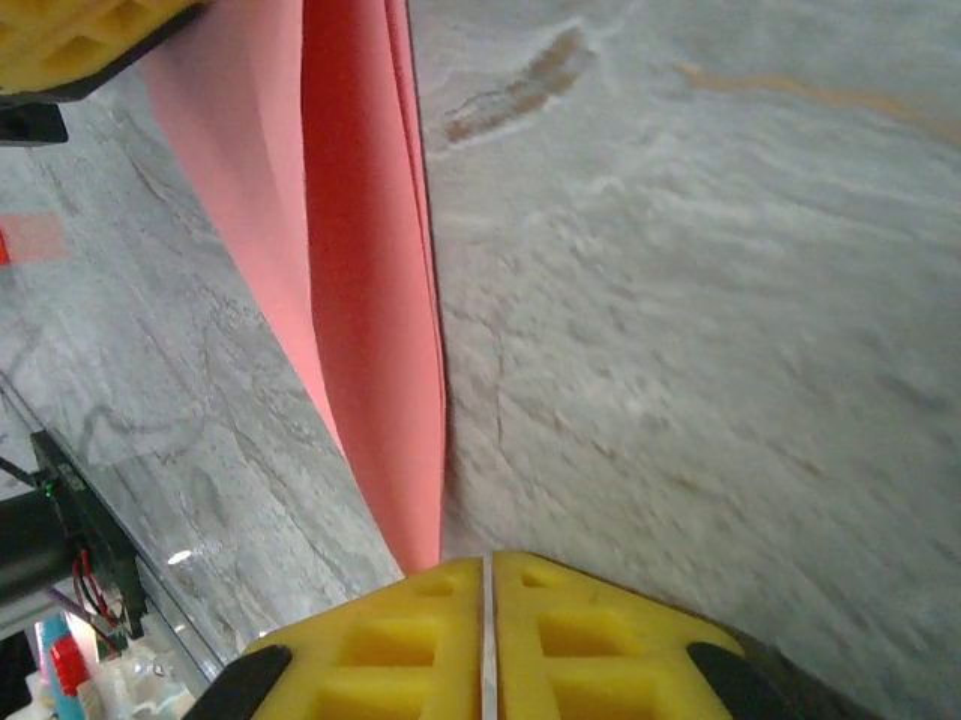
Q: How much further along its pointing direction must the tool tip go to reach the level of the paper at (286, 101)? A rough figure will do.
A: About 0.04 m.
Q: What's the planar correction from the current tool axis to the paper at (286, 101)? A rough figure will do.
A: Left by 0.04 m, up by 0.07 m.
